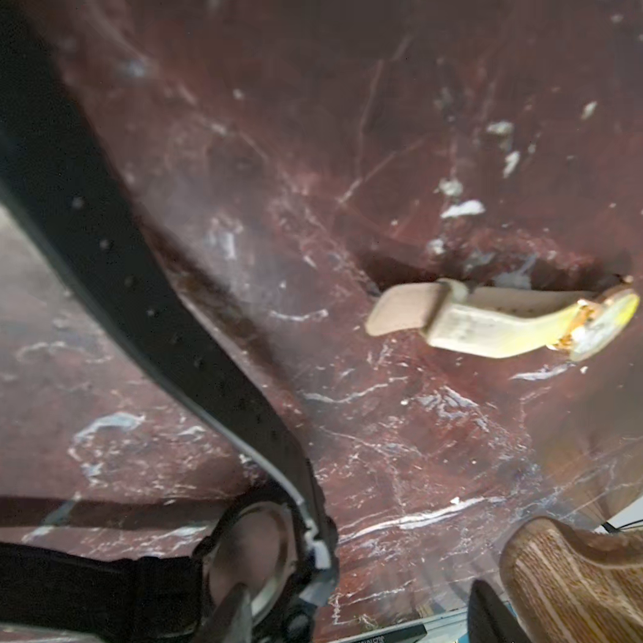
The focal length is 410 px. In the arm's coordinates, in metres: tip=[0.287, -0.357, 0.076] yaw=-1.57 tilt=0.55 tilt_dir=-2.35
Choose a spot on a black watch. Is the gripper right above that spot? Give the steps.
Black watch: pixel (276, 572)
Going straight down, the gripper lands at: (320, 497)
Error right in the image ~ -0.017 m
Error up in the image ~ -0.025 m
Image right, in the arm's axes = (cos(yaw), sin(yaw)) = (cos(-1.57), sin(-1.57)) = (0.001, -1.000)
Image up, in the arm's axes = (-sin(yaw), cos(yaw)) = (1.000, 0.001)
Move = error right * image right + error up * image up = -0.017 * (0.001, -1.000) + (-0.025) * (1.000, 0.001) = (-0.025, 0.017) m
Target = tip + move = (0.287, -0.357) + (-0.025, 0.017) = (0.262, -0.340) m
Distance to move = sqrt((-0.025)**2 + 0.017**2) = 0.030 m
Lined up (within 0.02 m)? 0.030 >= 0.02, so no
